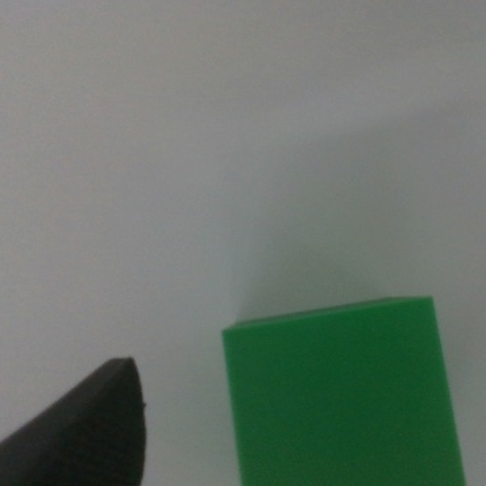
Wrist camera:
| camera range to the green cube located at x=346, y=393 (mm) | 137 |
| the green cube located at x=346, y=393 horizontal offset from tool tip (mm; count right as positive) | +3 |
